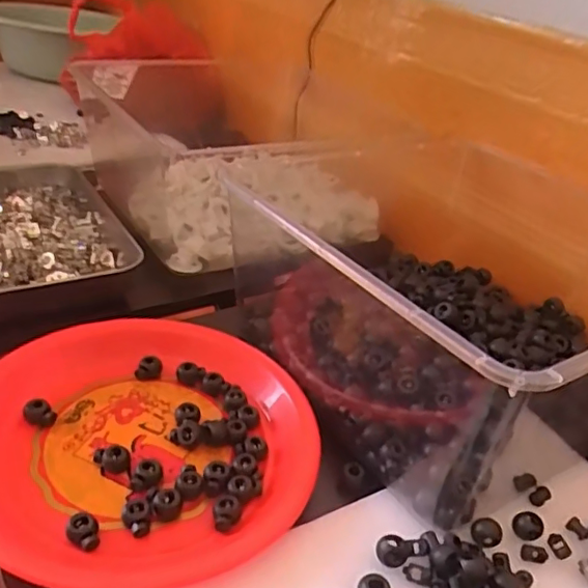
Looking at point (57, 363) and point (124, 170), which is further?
point (124, 170)

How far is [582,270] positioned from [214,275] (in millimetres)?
337

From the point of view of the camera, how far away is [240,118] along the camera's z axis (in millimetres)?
917

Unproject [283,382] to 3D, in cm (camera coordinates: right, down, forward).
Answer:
(-0.8, 6.5, 43.8)

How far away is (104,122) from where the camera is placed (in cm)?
84.1

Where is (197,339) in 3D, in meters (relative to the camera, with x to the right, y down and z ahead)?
(-0.077, 0.036, 0.468)

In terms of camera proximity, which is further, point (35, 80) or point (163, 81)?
point (35, 80)

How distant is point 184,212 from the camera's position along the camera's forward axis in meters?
0.64

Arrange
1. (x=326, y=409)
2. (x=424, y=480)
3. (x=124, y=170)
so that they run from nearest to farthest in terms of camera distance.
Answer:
(x=424, y=480) → (x=326, y=409) → (x=124, y=170)

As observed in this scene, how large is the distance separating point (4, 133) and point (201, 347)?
0.51 m

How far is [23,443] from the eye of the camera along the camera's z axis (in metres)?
0.38

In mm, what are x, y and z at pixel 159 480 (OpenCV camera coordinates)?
(-82, 114, 357)

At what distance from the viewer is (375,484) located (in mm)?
388

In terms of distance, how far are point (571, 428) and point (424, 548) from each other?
0.500 ft

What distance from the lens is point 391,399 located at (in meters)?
0.41

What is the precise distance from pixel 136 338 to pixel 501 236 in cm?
38.8

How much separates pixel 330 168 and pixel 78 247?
0.32 metres

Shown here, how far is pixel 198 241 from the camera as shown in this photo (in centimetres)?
57.0

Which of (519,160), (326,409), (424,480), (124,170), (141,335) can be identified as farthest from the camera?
(124,170)

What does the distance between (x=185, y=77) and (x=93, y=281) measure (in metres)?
0.40

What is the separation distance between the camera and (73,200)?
645 mm

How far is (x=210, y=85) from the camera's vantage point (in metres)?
0.82

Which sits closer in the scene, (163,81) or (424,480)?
(424,480)
